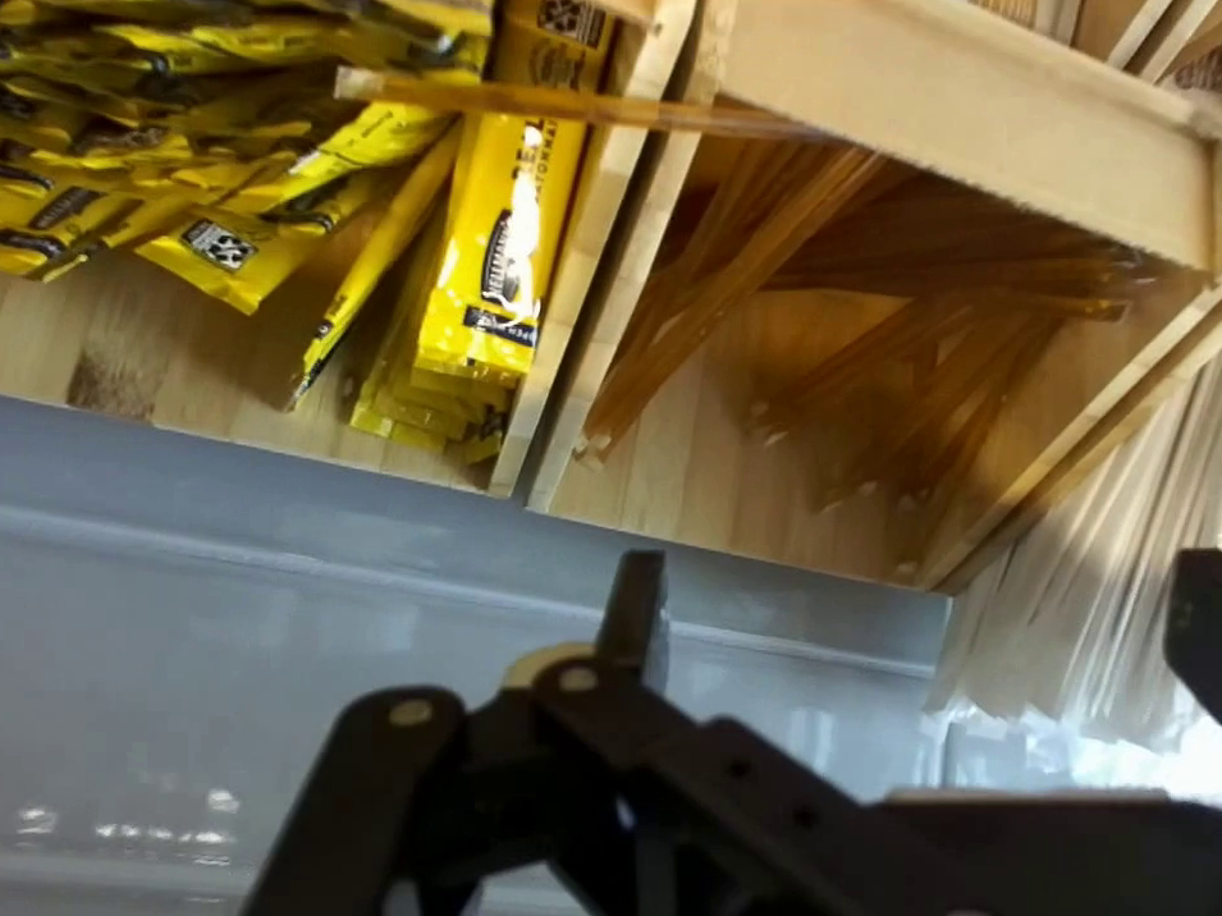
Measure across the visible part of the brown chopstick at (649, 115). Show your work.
Actual size ≈ 10.9 cm
Edge pixels: (336, 83), (835, 135)
Size in the image = √((835 - 336)² + (135 - 83)²) = 502 px
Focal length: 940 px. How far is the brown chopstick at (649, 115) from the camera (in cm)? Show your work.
Depth = focal length × actual size / size in the image = 940 × 10.9 / 502 = 20.4 cm
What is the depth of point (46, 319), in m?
0.271
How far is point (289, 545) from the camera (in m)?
0.325
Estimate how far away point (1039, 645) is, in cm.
33.0
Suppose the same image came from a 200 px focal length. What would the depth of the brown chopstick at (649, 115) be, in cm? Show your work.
Depth = focal length × actual size / size in the image = 200 × 10.9 / 502 = 4.3 cm
